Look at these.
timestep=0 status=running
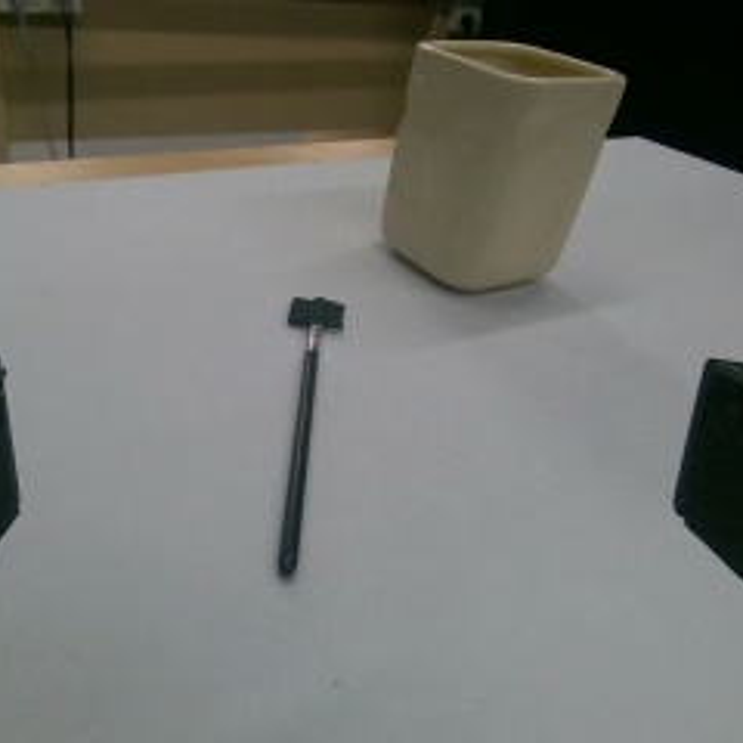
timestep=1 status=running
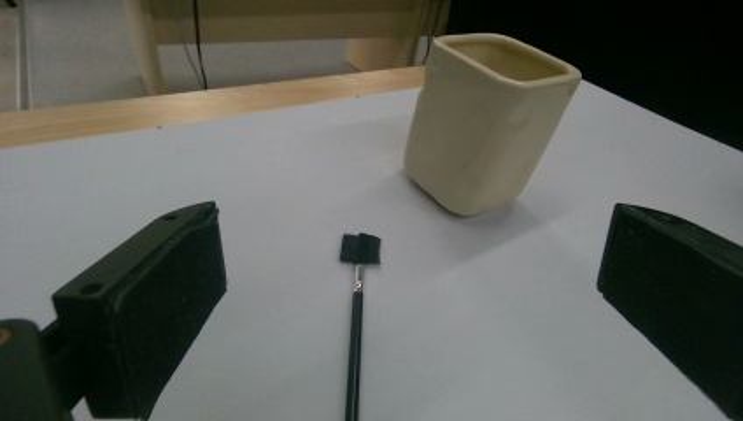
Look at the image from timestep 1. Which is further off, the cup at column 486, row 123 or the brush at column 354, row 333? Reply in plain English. Measured from the camera, the farther of the cup at column 486, row 123 and the brush at column 354, row 333 is the cup.
